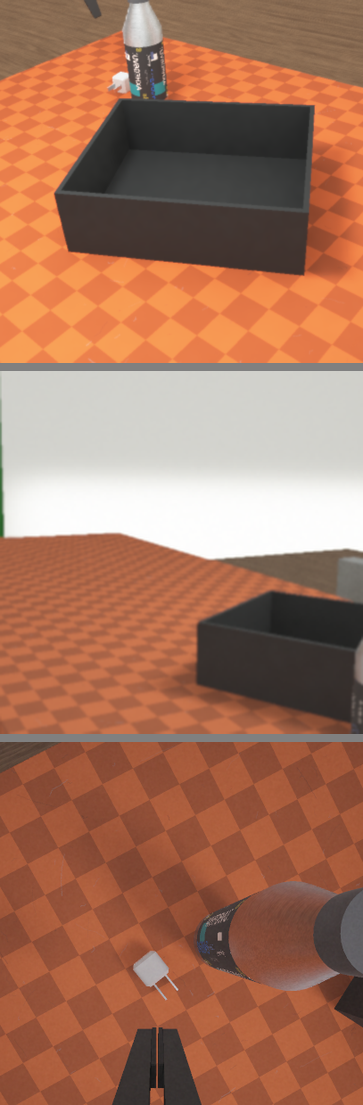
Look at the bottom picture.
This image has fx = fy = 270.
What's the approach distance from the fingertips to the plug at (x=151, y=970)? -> roughly 9.9 cm
